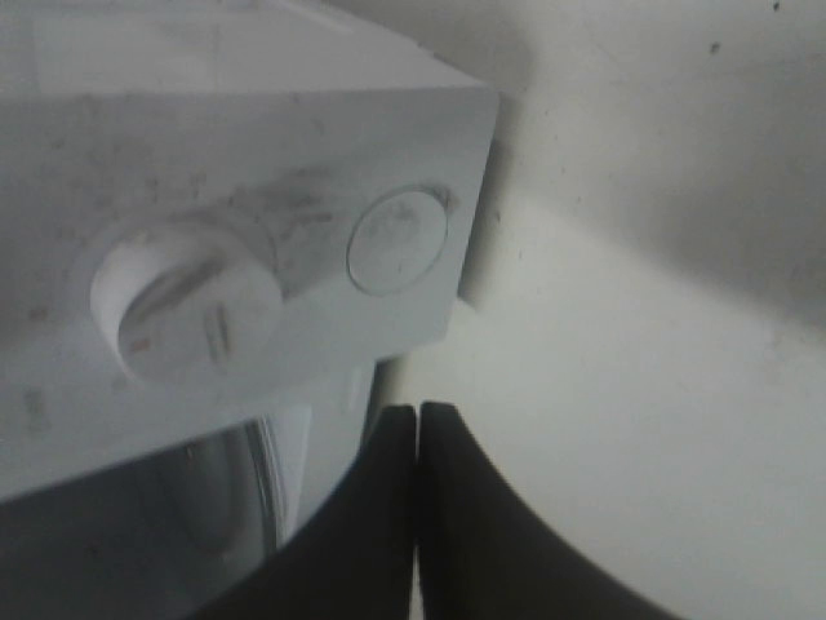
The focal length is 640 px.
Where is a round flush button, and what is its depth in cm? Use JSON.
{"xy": [396, 242], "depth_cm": 18.5}
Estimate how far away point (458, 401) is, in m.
0.253
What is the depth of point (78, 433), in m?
0.156
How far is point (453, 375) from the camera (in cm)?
25.2
